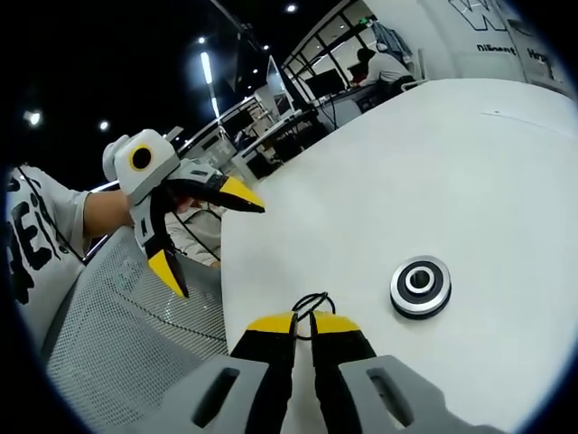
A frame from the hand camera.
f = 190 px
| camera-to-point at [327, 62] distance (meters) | 2.991 |
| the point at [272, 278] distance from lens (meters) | 0.211 |
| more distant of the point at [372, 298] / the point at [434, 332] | point at [372, 298] |
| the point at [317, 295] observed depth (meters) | 0.161 |
